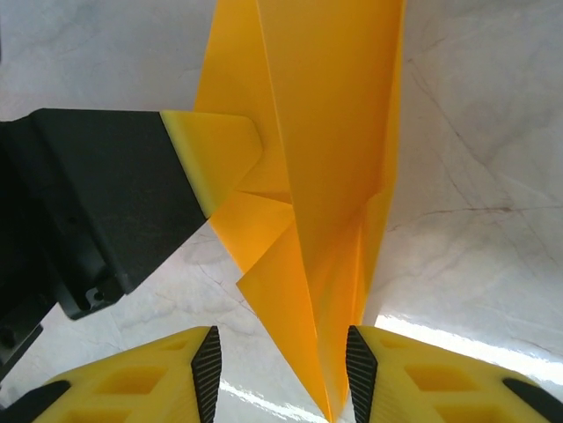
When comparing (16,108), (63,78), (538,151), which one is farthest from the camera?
(16,108)

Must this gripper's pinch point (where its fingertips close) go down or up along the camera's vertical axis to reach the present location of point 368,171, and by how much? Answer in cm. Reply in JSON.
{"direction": "up", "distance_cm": 4.9}

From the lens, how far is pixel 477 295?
119mm

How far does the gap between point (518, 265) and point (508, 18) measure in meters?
0.075

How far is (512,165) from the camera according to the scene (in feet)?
0.351

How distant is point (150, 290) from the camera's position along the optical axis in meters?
0.209

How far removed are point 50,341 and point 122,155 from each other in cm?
27.5

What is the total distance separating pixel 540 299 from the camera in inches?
4.33

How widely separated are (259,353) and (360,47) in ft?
0.473

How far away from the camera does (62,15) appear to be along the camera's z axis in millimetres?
202

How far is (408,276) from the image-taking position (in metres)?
0.130

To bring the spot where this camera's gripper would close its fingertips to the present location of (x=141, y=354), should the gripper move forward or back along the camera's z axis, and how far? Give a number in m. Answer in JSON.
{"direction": "back", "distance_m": 0.020}

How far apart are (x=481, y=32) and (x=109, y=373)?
0.133 metres

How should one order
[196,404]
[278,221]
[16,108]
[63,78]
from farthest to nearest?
1. [16,108]
2. [63,78]
3. [278,221]
4. [196,404]

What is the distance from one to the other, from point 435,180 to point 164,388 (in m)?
0.104

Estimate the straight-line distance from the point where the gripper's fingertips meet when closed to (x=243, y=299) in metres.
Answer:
0.083

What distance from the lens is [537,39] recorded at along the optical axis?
98 mm

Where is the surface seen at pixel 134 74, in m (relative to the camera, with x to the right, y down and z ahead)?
(-0.076, -0.073, 0.182)

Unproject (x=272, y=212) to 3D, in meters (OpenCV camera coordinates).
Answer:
(-0.002, 0.000, 0.150)

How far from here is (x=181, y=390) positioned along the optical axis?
0.205 feet

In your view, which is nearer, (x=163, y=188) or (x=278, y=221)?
(x=163, y=188)

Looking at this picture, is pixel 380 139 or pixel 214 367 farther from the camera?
pixel 380 139

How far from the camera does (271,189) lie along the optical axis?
148 mm

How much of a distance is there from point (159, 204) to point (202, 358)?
4.9 centimetres

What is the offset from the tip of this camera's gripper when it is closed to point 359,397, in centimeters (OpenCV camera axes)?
(1.8, 0.8, -1.2)

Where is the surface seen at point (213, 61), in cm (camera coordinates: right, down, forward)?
(-2.8, -6.7, 15.2)

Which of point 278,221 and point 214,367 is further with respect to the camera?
point 278,221
